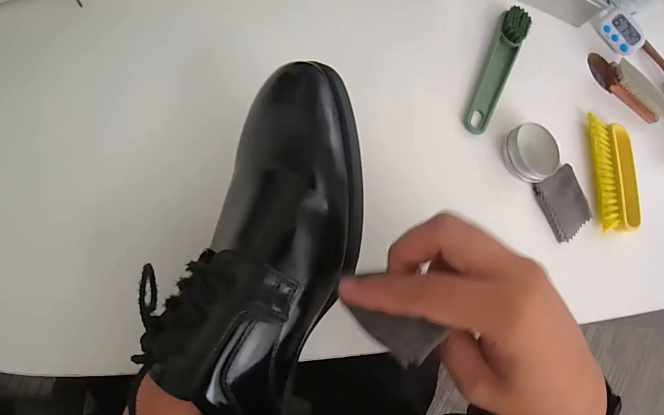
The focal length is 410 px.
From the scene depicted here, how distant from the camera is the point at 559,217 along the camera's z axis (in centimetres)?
37.1

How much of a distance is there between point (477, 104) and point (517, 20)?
0.435 feet

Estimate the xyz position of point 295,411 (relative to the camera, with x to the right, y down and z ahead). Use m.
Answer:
(-0.025, 0.136, 0.249)

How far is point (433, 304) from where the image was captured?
17.3 cm

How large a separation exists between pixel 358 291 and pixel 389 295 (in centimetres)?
1.7

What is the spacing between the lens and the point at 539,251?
1.194 feet

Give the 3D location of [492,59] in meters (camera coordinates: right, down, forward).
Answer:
(0.164, -0.164, 0.390)

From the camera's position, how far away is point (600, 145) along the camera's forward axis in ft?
1.287

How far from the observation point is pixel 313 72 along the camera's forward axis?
0.743 ft

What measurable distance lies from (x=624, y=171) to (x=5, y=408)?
1371mm

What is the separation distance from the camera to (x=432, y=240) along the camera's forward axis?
0.623 feet

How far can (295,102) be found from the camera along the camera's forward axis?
22.4 centimetres

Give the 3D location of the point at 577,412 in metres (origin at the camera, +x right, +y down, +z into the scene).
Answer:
(0.136, 0.105, 0.173)

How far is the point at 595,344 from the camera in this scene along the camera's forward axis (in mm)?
1138

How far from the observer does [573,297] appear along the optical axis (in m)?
0.364

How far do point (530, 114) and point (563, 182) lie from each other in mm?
78
